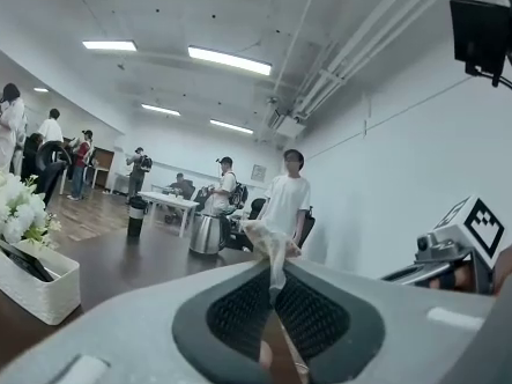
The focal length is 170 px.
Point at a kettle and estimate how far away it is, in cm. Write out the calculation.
Location: (207, 242)
Endpoints: (192, 232), (223, 237)
Span in pixels = √((223 - 192)² + (237 - 232)²) = 31 px
Actual span ≈ 15.9 cm
Depth = focal length × actual span / span in pixels = 170 × 15.9 / 31 = 87.2 cm
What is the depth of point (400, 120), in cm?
146.6
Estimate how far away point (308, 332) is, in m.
0.067
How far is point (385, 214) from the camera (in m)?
1.419
